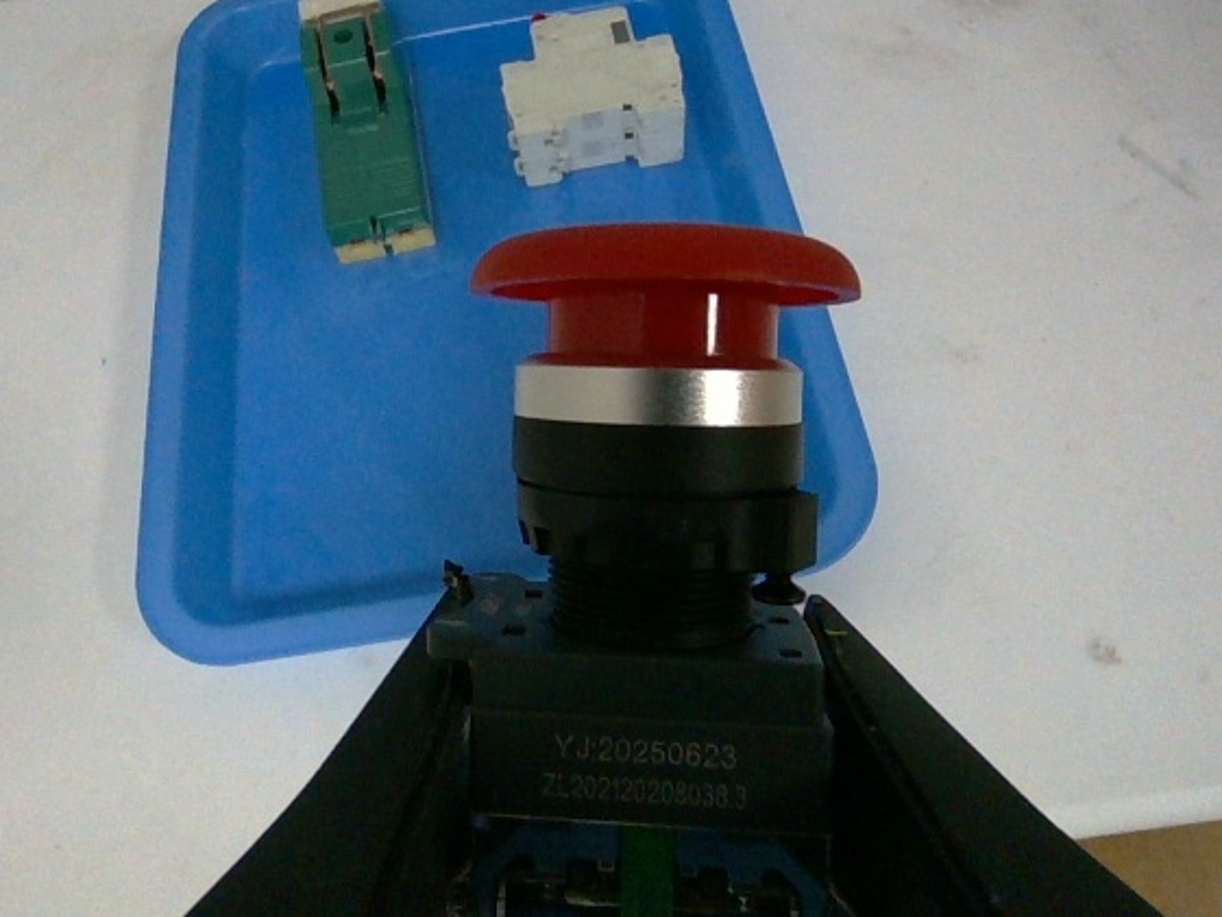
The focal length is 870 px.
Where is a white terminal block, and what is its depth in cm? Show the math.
Location: (600, 94)
Opposite edges: (507, 107), (679, 78)
Size in pixels = sqrt((679 - 507)**2 + (107 - 78)**2) = 174 px
Real size ~ 7.4 cm
Depth = focal length * real size / size in pixels = 870 * 7.4 / 174 = 37.0 cm
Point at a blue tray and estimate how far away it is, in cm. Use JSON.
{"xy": [327, 410], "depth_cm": 36.2}
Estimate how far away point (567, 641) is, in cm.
7.8
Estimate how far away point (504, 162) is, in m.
0.41
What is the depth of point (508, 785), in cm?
7.4
